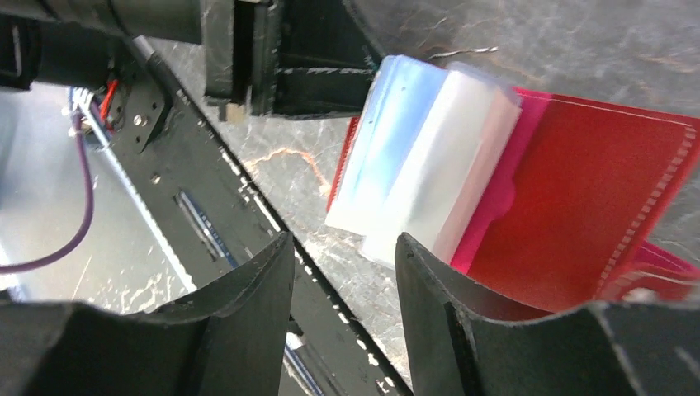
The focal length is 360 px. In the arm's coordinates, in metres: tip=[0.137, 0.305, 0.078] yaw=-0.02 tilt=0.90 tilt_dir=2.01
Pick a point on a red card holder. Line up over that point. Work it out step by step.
Red card holder: pixel (598, 160)
Spot straight below the gripper: (361, 232)
Error right in the picture ≈ 0.091 m
Error up in the picture ≈ 0.033 m
Picture right, in the arm's axes = (cos(yaw), sin(yaw)) = (cos(-0.02), sin(-0.02)) = (1.000, -0.020)
Picture up, in the arm's axes = (-sin(yaw), cos(yaw)) = (0.020, 1.000)
Move = error right · picture right + error up · picture up = 0.091 · (1.000, -0.020) + 0.033 · (0.020, 1.000) = (0.092, 0.031) m
Target = tip + move = (0.137, 0.305) + (0.092, 0.031) = (0.229, 0.336) m
Length of the move = √(0.092² + 0.031²) = 0.097 m
Lined up already (within 0.02 m)? 0.097 ≥ 0.02, so no
